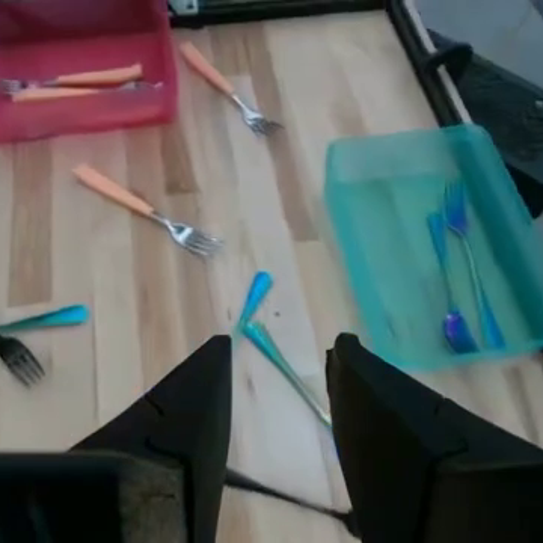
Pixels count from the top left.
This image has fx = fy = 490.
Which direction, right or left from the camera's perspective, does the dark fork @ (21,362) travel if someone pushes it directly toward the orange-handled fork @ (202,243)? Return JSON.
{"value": "right"}

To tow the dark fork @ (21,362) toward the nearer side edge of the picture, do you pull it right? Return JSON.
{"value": "no"}

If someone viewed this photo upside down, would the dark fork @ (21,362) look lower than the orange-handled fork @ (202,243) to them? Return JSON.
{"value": "no"}

